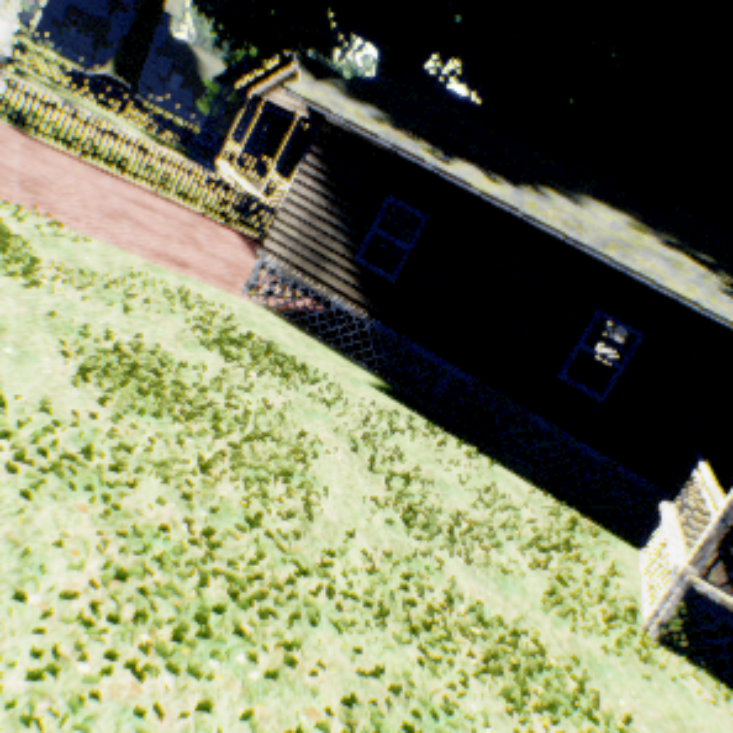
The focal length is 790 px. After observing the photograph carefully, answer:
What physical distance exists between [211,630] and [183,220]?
18677mm

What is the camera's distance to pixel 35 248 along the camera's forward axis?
44.2 feet

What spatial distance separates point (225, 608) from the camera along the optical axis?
21.5 feet

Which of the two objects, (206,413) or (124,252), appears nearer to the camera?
(206,413)

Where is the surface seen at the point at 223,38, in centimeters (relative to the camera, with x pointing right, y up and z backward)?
(-1054, 2423, -5833)

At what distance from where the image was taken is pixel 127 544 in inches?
269

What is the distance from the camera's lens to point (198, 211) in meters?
26.6

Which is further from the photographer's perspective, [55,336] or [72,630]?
[55,336]

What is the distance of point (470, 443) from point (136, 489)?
9.33m

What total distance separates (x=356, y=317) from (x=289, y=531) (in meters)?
9.25

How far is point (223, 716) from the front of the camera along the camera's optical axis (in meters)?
5.50

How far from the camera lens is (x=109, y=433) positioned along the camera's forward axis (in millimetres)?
8441

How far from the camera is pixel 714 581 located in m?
11.3

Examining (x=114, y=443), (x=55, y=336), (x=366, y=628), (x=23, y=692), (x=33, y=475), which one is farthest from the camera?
(x=55, y=336)

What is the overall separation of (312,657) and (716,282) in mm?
12044

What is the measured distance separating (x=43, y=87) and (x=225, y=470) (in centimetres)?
3574

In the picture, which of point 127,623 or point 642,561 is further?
point 642,561

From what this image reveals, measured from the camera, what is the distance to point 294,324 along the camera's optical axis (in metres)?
17.8

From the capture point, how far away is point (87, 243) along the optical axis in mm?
15466

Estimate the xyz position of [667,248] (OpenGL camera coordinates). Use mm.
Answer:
(6195, 2423, -16086)

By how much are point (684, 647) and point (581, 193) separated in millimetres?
9987

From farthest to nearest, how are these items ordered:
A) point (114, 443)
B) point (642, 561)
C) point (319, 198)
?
1. point (319, 198)
2. point (642, 561)
3. point (114, 443)

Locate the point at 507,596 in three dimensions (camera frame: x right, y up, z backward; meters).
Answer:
(1.76, -2.87, -9.84)
